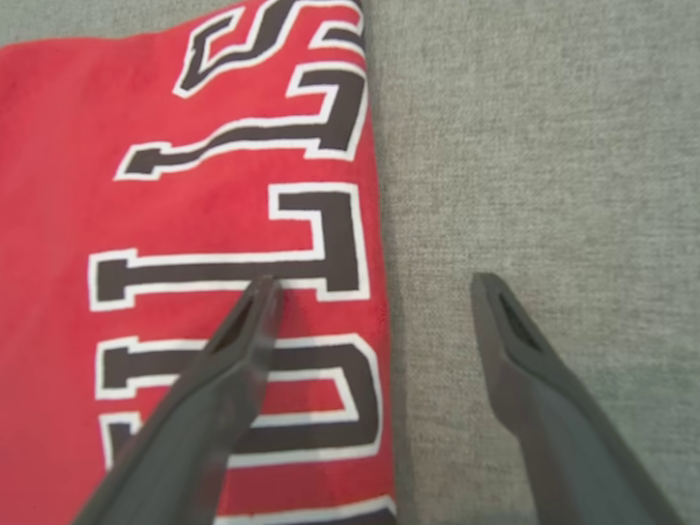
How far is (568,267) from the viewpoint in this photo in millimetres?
106

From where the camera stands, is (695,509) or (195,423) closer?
(195,423)

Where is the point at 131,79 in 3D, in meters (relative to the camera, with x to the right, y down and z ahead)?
(-0.063, -0.053, 0.137)

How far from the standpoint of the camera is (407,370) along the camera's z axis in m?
0.115

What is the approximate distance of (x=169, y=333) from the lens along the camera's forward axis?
0.106 meters

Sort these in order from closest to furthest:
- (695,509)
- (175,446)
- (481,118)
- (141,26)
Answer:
(175,446) < (695,509) < (481,118) < (141,26)

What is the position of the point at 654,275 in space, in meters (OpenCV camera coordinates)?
(0.065, 0.003, 0.100)

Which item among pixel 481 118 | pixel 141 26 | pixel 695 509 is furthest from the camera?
pixel 141 26

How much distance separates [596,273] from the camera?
4.09 inches

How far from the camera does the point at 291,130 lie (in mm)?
114

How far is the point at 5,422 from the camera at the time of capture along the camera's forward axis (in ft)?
0.430

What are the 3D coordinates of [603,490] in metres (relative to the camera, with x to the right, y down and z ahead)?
(0.032, 0.029, 0.060)

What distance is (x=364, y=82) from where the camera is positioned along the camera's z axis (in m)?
0.120

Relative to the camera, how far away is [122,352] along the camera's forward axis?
0.109 metres

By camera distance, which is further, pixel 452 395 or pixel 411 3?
pixel 411 3

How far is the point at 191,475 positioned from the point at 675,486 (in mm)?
93

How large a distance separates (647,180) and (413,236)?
0.176 feet

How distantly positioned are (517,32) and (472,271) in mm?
63

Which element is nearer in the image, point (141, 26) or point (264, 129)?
point (264, 129)

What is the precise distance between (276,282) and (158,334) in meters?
0.030

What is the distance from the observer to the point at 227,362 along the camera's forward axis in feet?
0.267

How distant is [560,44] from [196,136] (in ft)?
0.308

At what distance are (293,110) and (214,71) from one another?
0.030m
